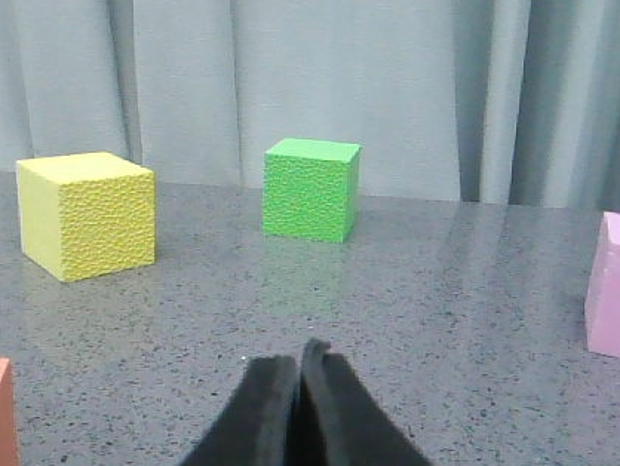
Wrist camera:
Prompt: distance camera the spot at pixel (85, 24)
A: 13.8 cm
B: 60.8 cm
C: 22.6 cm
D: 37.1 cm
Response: B: 60.8 cm

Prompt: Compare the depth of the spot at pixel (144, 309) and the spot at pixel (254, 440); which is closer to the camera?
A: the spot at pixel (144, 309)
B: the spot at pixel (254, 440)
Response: B: the spot at pixel (254, 440)

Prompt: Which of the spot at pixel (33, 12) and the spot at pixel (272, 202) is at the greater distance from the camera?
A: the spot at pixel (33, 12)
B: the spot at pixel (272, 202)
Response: A: the spot at pixel (33, 12)

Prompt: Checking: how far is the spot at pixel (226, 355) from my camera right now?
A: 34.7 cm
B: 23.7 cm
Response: A: 34.7 cm

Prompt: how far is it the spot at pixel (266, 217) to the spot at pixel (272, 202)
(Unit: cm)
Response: 1.2 cm

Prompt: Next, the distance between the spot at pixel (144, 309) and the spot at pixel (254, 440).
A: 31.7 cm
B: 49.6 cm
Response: A: 31.7 cm

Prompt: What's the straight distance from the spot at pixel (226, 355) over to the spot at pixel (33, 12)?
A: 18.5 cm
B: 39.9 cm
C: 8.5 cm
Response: B: 39.9 cm

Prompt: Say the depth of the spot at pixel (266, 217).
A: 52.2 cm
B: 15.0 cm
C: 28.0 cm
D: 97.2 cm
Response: A: 52.2 cm

